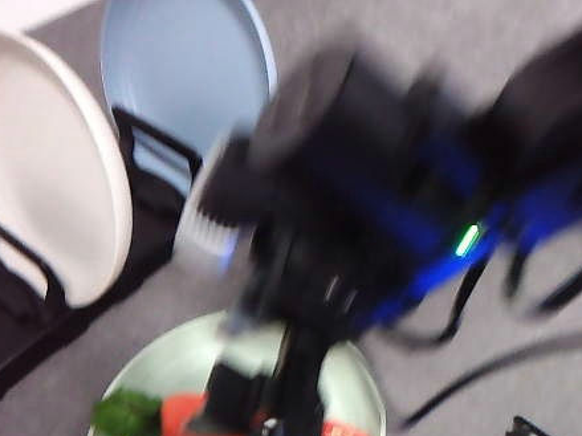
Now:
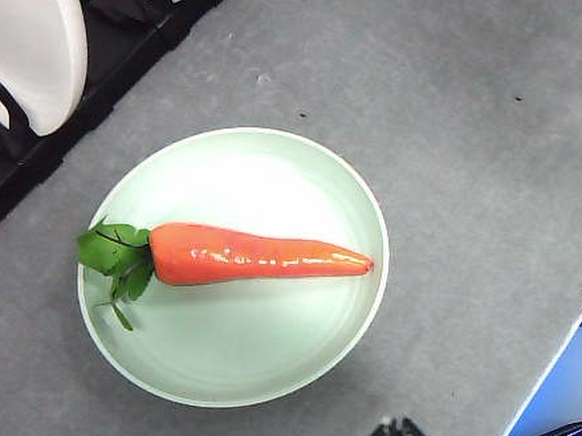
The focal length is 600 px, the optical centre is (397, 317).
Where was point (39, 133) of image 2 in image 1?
[71, 306]
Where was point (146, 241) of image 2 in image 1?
[157, 409]
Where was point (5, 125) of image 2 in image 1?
[42, 296]
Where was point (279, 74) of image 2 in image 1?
hidden
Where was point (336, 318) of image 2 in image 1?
out of view
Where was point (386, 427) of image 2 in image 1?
on the gripper
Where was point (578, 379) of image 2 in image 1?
out of view
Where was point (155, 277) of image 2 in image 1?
out of view
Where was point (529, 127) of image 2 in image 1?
[517, 322]
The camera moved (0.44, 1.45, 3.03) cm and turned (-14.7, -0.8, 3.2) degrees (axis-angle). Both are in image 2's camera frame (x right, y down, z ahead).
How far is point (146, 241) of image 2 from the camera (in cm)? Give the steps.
In image 1: (157, 409)
Lens distortion: small
Without the rotation = (157, 409) rotated by (14.7, 0.8, -3.2) degrees = (170, 267)
Parallax in y = 267 - 241 = 26 px
Pixels from centre = 267 - 317 = -50 px
Depth = (focal length × move down - pixels from centre × move ahead) / parallax = (600 × 1.45 - (-50) × 3.03) / 26 = (870 - (-151.5)) / 26 = 1021.5 / 26 = 39.3 cm
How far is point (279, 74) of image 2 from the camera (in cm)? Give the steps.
In image 1: hidden, so can't triangulate
Depth ≈ 48.0 cm
